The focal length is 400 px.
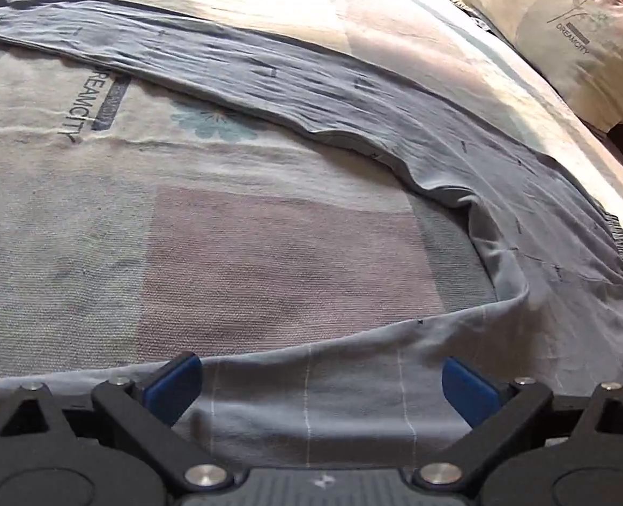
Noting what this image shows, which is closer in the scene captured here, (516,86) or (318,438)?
(318,438)

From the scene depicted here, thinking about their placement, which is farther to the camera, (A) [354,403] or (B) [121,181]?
(B) [121,181]

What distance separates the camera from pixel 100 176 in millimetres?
207

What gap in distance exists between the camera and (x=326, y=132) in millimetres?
290

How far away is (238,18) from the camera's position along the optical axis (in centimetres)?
39.0

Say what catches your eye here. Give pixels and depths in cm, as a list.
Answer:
- bed (59, 202): 18.6 cm
- pillow (579, 31): 62.7 cm

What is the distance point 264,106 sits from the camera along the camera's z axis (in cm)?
29.1

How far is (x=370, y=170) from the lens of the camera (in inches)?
11.43

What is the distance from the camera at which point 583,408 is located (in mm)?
74

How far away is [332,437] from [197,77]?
0.916 ft

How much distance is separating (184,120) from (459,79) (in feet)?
1.312

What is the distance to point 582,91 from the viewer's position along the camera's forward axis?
65.8 cm

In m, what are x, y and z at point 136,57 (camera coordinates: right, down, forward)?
(-0.149, -0.166, 0.287)

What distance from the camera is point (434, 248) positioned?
0.261 m

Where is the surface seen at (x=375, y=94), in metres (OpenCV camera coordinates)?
(0.061, -0.156, 0.367)

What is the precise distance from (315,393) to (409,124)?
0.264 metres

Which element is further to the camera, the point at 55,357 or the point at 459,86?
the point at 459,86

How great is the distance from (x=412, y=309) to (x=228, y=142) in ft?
0.528
